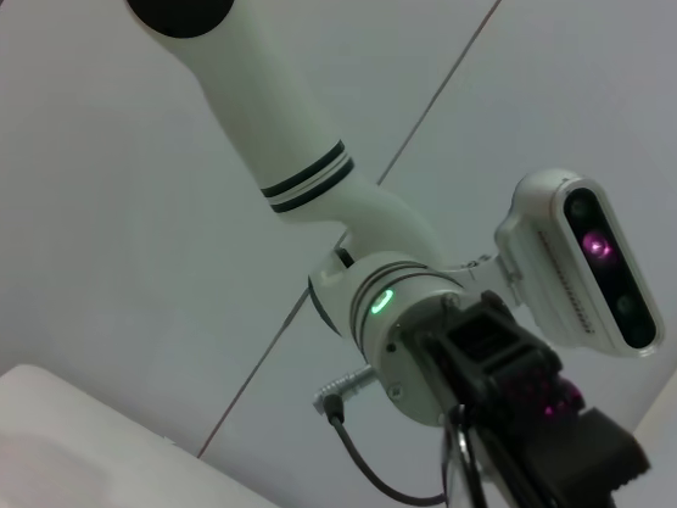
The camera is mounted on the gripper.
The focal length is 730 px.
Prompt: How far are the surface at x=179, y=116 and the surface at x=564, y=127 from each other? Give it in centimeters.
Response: 36.9

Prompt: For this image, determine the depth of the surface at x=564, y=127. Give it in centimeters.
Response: 72.6

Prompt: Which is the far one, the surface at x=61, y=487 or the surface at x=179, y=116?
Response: surface at x=179, y=116

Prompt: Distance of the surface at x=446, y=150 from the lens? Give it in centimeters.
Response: 71.9

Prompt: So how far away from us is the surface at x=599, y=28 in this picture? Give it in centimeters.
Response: 71.7

